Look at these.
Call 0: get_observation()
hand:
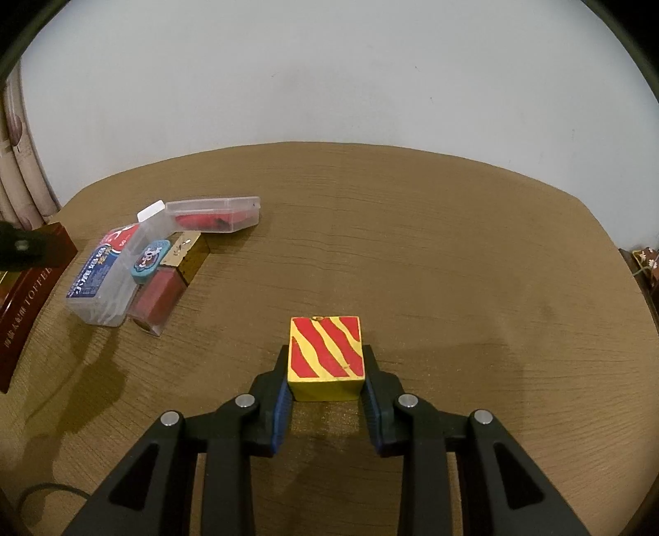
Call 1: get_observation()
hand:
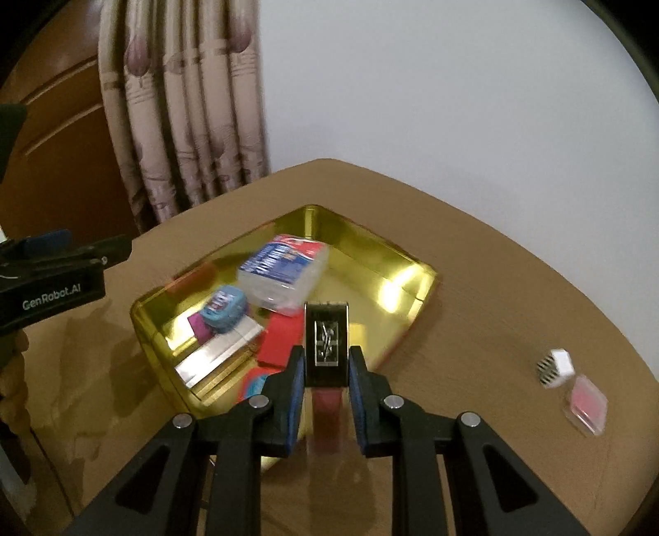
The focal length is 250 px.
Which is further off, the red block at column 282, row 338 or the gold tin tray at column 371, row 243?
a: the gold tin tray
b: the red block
a
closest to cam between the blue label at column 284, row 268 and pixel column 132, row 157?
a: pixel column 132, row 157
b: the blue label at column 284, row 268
b
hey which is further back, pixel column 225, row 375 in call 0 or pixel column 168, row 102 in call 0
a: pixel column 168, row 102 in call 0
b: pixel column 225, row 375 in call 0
a
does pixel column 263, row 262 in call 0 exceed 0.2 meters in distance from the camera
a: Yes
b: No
b
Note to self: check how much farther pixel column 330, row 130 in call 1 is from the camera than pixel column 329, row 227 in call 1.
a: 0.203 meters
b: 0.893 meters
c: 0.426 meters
a
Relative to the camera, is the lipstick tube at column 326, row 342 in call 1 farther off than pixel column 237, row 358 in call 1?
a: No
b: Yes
a
